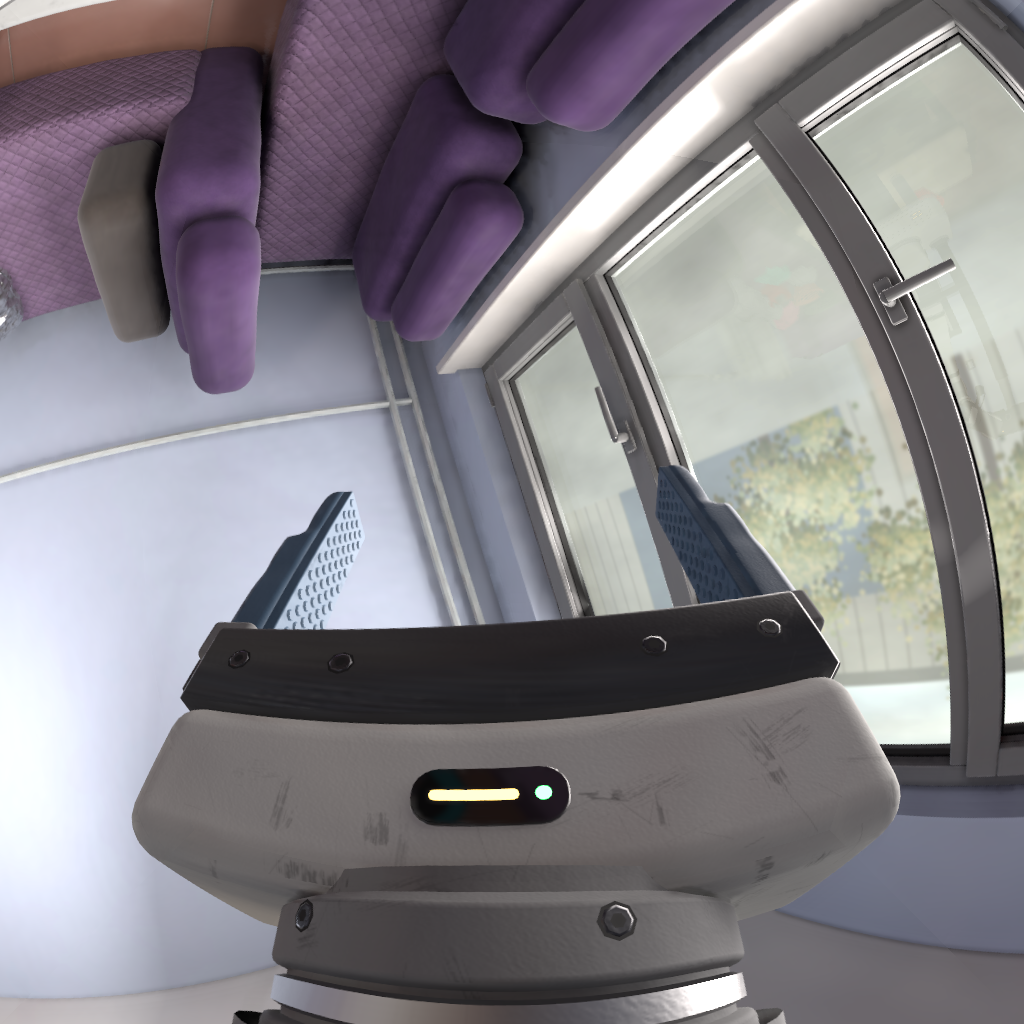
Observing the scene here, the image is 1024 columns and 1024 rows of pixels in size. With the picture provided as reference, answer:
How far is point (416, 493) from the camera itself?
144.5 cm

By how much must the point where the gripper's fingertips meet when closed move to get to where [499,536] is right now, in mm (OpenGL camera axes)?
(-36, -79, -1281)

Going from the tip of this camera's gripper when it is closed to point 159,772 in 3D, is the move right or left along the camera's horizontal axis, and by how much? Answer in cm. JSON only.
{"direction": "left", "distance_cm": 5.0}

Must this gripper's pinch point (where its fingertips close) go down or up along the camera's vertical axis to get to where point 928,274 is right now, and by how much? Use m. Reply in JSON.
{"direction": "up", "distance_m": 0.309}

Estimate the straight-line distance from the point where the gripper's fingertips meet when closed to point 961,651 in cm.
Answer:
81.5

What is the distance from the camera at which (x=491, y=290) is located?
47.02 inches

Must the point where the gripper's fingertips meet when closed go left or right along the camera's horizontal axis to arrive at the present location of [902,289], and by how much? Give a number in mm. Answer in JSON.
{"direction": "right", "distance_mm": 527}

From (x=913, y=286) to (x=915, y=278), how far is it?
0.012m

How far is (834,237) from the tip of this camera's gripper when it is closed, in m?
0.765

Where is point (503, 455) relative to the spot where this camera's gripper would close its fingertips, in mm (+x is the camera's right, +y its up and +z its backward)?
(-24, 172, -1286)

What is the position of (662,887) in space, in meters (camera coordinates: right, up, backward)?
(0.016, -0.041, -0.038)

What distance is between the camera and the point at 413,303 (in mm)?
1126

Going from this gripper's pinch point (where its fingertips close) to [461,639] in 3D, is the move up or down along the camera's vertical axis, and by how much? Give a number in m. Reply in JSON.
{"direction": "down", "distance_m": 0.024}

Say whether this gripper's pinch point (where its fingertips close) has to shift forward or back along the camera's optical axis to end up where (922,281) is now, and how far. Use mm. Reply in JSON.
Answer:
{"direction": "forward", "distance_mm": 236}

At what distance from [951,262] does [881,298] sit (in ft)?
0.409

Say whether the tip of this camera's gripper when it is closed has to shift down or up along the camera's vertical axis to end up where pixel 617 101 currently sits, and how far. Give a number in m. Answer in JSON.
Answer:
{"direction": "up", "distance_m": 0.691}

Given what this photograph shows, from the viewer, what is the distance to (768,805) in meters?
0.042

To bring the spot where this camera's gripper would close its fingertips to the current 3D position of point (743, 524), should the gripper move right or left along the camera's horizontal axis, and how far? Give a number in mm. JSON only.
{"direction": "right", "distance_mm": 66}

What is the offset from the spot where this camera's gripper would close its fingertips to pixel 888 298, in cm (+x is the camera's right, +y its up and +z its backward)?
(51.6, 28.8, -28.7)
